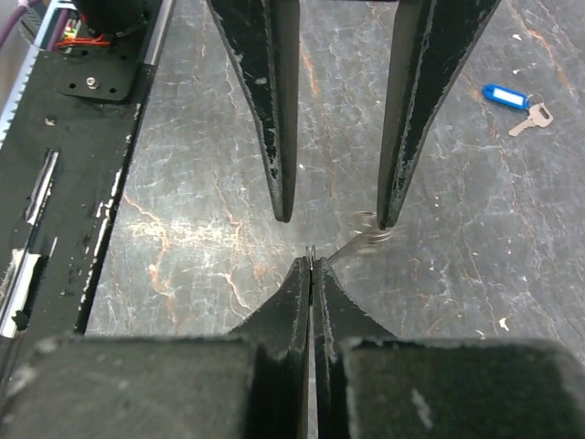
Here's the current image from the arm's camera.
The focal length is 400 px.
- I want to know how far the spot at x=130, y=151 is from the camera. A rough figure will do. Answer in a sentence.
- The distance from the camera to the spot at x=130, y=151 is 39 centimetres.
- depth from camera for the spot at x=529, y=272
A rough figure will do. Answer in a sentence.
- The spot at x=529, y=272 appears at a camera distance of 34 centimetres.
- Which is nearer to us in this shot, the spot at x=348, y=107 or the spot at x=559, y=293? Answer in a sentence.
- Checking the spot at x=348, y=107 against the spot at x=559, y=293, the one with less depth is the spot at x=559, y=293.
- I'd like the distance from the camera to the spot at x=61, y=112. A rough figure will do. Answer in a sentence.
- The camera sees the spot at x=61, y=112 at a depth of 39 centimetres.
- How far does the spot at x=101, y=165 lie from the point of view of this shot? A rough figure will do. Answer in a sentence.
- The camera sees the spot at x=101, y=165 at a depth of 38 centimetres.
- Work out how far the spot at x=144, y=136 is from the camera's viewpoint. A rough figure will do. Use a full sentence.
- The distance between the camera and the spot at x=144, y=136 comes out to 39 centimetres.
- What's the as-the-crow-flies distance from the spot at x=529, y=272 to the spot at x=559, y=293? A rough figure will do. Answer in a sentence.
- The estimated distance from the spot at x=559, y=293 to the spot at x=529, y=272 is 3 centimetres.
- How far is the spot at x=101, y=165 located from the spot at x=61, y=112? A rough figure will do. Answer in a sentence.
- distance from the spot at x=101, y=165 to the spot at x=61, y=112 is roughly 7 centimetres
